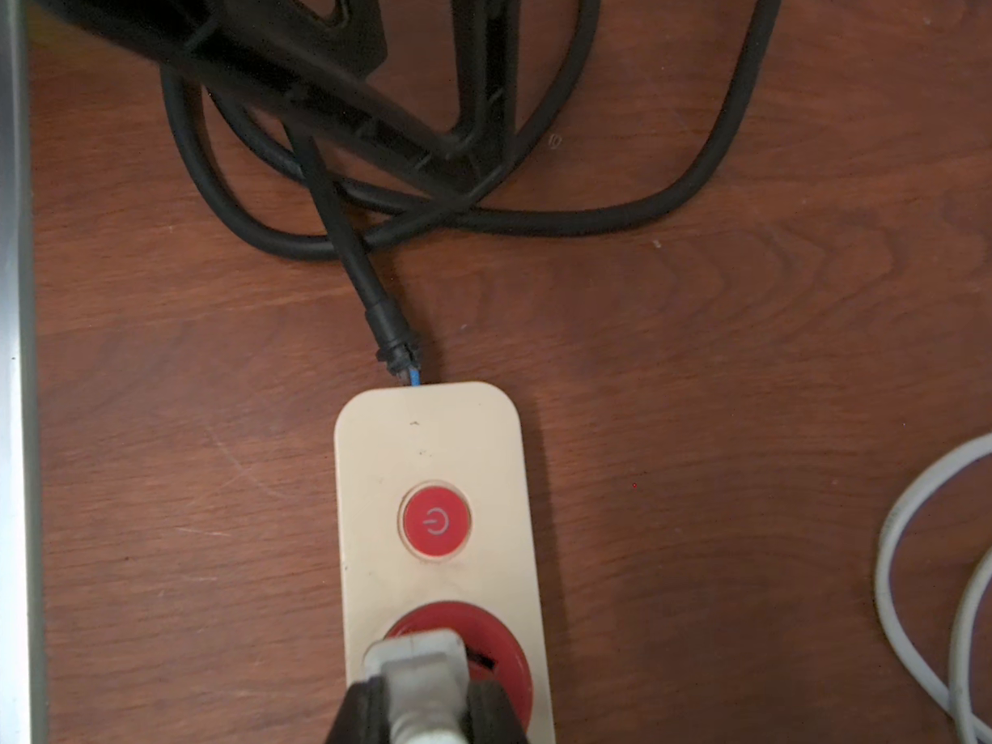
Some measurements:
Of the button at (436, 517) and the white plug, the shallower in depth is the white plug.
